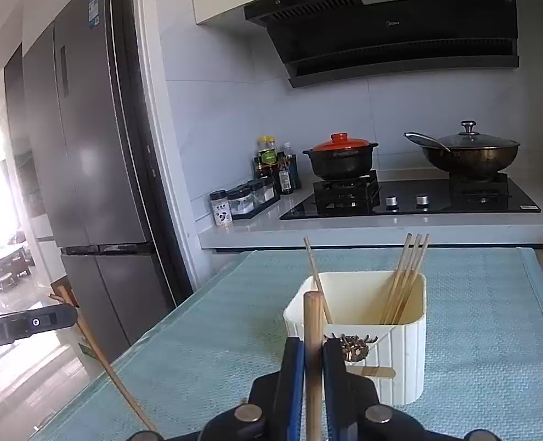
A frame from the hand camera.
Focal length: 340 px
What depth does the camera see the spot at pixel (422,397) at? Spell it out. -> Thirty-four centimetres
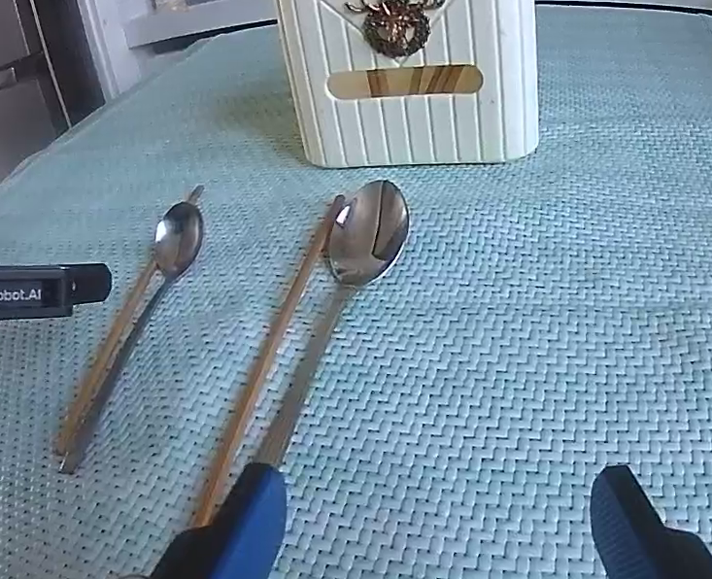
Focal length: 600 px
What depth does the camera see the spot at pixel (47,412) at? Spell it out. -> Twenty-six centimetres
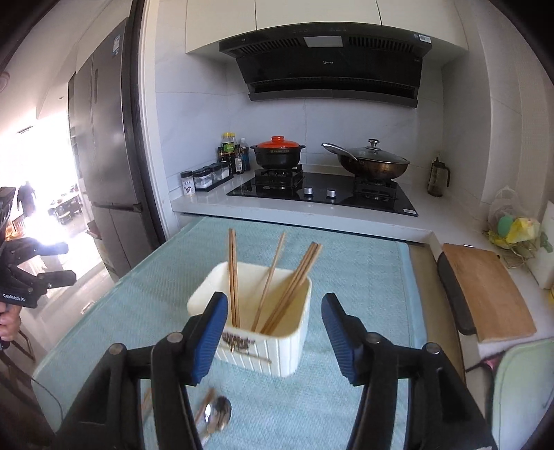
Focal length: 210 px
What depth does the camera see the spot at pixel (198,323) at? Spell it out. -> Nine centimetres
